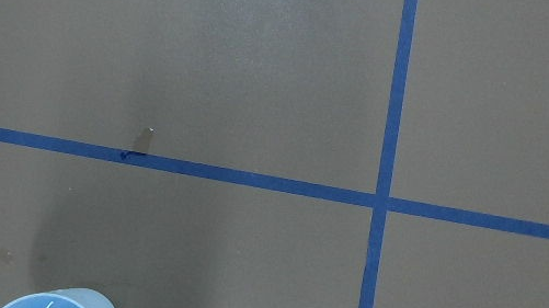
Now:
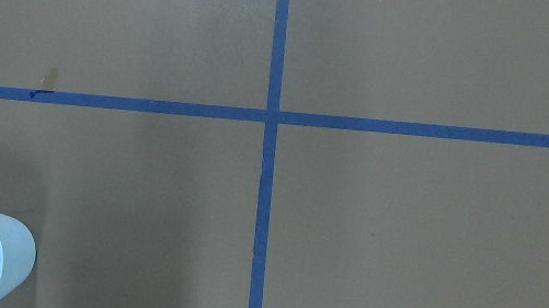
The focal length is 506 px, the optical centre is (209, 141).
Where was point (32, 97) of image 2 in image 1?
[123, 158]
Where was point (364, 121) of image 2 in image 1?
[481, 215]
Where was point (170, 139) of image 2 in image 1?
[269, 218]
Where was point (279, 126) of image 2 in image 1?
[389, 214]
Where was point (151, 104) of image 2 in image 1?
[251, 178]
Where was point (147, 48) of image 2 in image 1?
[249, 116]
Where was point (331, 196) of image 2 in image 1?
[440, 295]
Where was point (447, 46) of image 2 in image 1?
out of view
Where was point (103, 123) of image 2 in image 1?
[197, 194]
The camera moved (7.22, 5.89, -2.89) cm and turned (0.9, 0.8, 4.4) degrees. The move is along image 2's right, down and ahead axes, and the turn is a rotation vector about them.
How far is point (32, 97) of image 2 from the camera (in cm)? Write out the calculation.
Same point in image 1: (123, 158)
Lens distortion: small
Corrected for the turn = (123, 158) rotated by (-0.9, -0.8, -4.4) degrees = (118, 173)
Disparity in x = 118 - 32 = 86 px
Pixels from centre = 118 - 209 = -91 px
Depth = (focal length · move right - pixels from centre · move ahead) / disparity = (506 · 7.22 - (-91) · (-2.89)) / 86 = (3653.32 - 262.99) / 86 = 3390.33 / 86 = 39.4 cm
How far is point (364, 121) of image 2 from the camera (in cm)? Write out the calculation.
Same point in image 1: (481, 215)
Lens distortion: small
Corrected for the turn = (481, 215) rotated by (-0.9, -0.8, -4.4) degrees = (478, 202)
Disparity in x = 478 - 364 = 114 px
Pixels from centre = 478 - 209 = 269 px
Depth = (focal length · move right - pixels from centre · move ahead) / disparity = (506 · 7.22 - 269 · (-2.89)) / 114 = (3653.32 - (-777.41)) / 114 = 4430.73 / 114 = 38.9 cm
